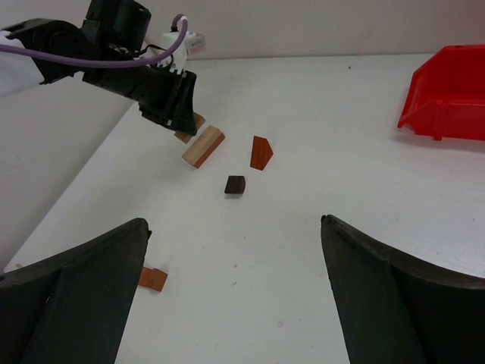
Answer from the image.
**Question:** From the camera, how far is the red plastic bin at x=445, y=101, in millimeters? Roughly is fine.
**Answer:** Depth: 387 millimetres.

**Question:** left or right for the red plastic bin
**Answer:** Looks like right.

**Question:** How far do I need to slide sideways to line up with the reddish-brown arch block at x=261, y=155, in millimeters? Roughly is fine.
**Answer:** My estimate is 39 millimetres right.

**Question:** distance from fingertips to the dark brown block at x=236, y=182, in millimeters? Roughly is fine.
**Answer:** It measures 379 millimetres.

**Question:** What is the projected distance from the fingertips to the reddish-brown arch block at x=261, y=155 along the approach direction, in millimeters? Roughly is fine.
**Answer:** Around 303 millimetres to go.

